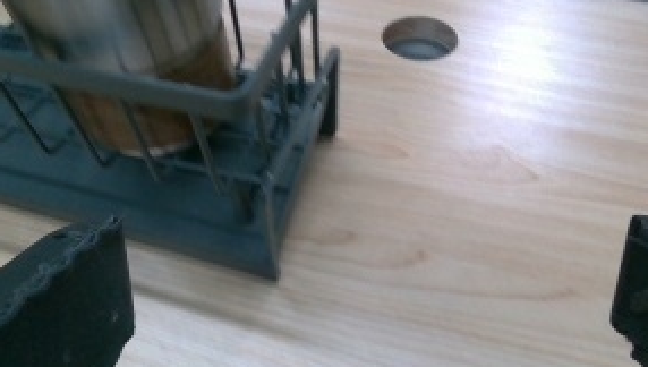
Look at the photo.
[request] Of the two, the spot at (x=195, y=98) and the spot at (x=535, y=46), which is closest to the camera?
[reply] spot at (x=195, y=98)
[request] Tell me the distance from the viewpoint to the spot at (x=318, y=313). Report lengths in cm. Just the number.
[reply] 20.7
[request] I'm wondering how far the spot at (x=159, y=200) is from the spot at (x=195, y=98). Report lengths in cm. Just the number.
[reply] 9.6
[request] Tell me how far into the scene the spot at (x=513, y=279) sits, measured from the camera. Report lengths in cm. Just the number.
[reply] 21.3
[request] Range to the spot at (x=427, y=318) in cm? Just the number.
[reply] 20.4
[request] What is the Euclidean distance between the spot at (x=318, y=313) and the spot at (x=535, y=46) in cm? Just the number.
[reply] 22.8
